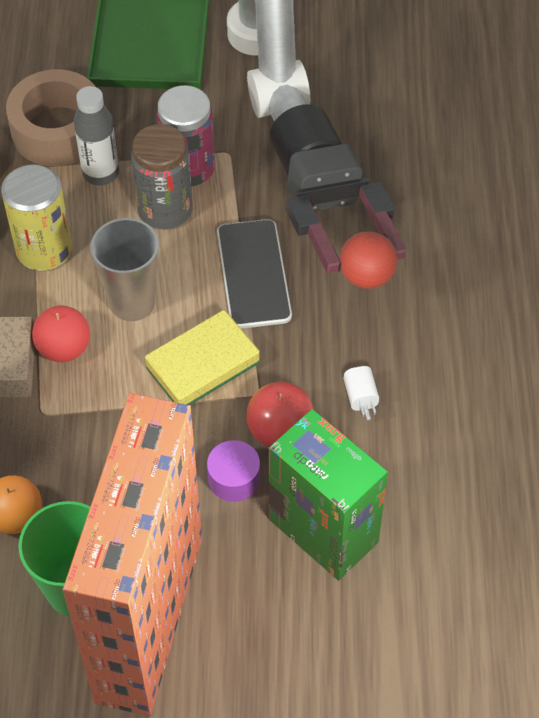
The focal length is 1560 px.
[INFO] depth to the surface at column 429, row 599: 160 centimeters
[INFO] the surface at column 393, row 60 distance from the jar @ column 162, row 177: 41 centimeters
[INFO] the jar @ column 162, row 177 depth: 176 centimeters
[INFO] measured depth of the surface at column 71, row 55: 200 centimeters
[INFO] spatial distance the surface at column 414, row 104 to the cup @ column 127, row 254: 44 centimeters
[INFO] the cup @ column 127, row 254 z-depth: 176 centimeters
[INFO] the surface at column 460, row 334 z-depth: 177 centimeters
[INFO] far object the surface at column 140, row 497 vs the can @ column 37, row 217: the can @ column 37, row 217
